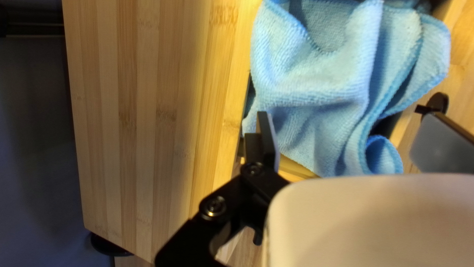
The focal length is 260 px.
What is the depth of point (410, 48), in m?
0.145
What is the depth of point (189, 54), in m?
0.205
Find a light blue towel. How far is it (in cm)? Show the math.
Position in the image: (349, 56)
Endpoints: (252, 76), (422, 95)
Apparent size = √((422 - 252)² + (95 - 76)²) = 171 px
Real size ≈ 9.7 cm
Depth = focal length × real size / apparent size = 260 × 9.7 / 171 = 14.7 cm
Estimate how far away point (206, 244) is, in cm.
8.4
